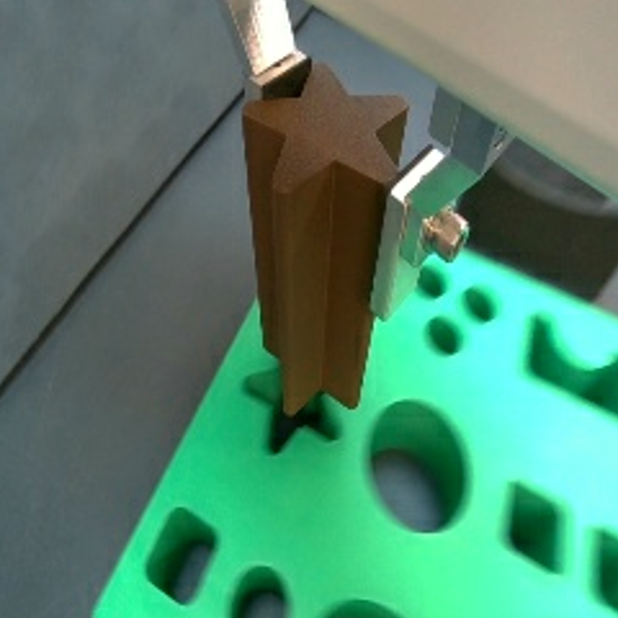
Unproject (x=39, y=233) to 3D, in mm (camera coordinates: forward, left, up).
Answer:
(288, 194, 41)

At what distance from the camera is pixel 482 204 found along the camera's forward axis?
1.027 ft

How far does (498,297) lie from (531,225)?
0.270 ft

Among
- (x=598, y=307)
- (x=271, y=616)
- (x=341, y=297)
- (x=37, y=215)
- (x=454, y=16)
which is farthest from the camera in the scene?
(x=598, y=307)

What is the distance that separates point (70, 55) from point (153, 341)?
0.585ft

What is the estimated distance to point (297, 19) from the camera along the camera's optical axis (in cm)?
52.4

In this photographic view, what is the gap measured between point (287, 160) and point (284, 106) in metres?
0.02

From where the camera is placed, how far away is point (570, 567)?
0.582ft

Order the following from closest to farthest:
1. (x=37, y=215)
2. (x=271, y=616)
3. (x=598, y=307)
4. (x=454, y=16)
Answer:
(x=454, y=16), (x=271, y=616), (x=37, y=215), (x=598, y=307)

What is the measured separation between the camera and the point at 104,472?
0.791 feet

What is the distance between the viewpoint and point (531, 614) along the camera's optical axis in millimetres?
168

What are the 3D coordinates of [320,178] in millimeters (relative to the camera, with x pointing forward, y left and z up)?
(116, -3, 28)

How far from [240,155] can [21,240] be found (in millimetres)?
192

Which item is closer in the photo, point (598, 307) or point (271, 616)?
point (271, 616)

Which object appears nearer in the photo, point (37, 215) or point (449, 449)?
point (449, 449)

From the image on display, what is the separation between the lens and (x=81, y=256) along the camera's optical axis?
0.31 meters

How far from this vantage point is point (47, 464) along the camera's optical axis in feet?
0.80

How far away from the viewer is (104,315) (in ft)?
0.97

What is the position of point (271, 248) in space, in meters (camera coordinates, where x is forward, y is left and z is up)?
(0.147, 0.014, 0.016)

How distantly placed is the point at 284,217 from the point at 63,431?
0.717 feet

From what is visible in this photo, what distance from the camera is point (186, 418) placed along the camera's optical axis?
25.9cm

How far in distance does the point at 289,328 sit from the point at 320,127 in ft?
0.16

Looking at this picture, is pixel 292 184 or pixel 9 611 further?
pixel 9 611
